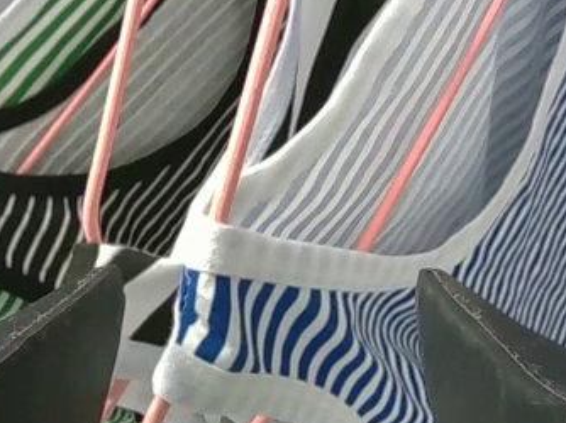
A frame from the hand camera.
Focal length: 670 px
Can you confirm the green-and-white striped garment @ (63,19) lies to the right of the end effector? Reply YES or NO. NO
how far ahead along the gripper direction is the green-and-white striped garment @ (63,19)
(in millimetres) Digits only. 201
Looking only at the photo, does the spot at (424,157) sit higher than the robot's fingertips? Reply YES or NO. YES
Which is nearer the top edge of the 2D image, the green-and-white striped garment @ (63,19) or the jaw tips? the green-and-white striped garment @ (63,19)
